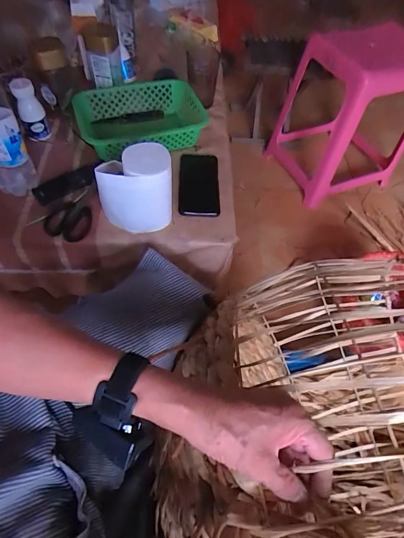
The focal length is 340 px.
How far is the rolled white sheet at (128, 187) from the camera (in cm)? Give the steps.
Edges: (133, 144), (133, 233)
Physical size ≈ 14.6 cm
Apparent size = 233 − 144 = 89 px
Distance = focal length × physical size ÷ apparent size = 340 × 14.6 ÷ 89 = 55.8 cm
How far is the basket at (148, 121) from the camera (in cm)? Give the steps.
Edges: (78, 130), (206, 110)
Physical size ≈ 27.5 cm
Apparent size = √((206 − 78)² + (130 − 110)²) = 130 px
Distance = focal length × physical size ÷ apparent size = 340 × 27.5 ÷ 130 = 71.9 cm
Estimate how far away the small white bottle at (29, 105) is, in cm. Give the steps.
Edges: (19, 77), (41, 141)
Physical size ≈ 13.5 cm
Apparent size = √((41 − 19)² + (141 − 77)²) = 68 px
Distance = focal length × physical size ÷ apparent size = 340 × 13.5 ÷ 68 = 67.5 cm
